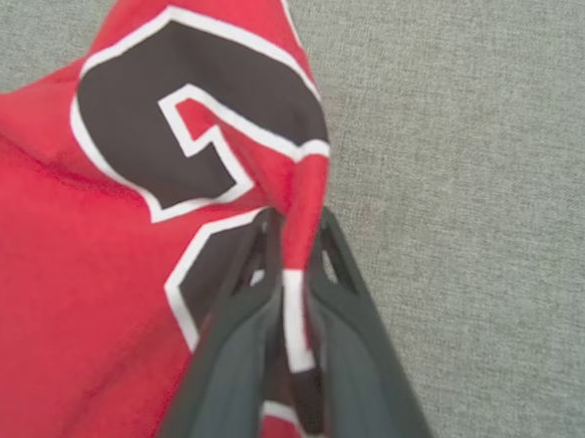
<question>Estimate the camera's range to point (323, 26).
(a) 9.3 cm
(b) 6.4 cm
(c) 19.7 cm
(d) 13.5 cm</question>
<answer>(c) 19.7 cm</answer>
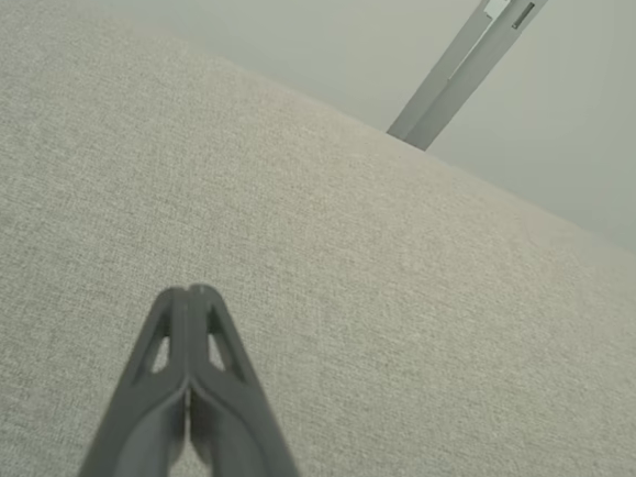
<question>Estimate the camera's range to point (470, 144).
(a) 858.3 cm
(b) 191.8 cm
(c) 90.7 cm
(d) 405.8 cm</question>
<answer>(c) 90.7 cm</answer>
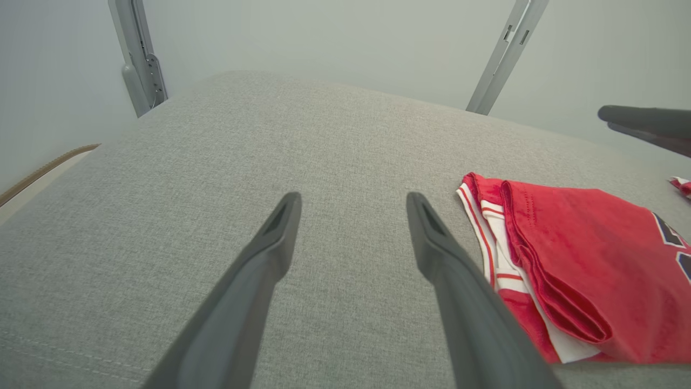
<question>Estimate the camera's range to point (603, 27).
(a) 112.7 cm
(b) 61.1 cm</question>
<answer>(b) 61.1 cm</answer>
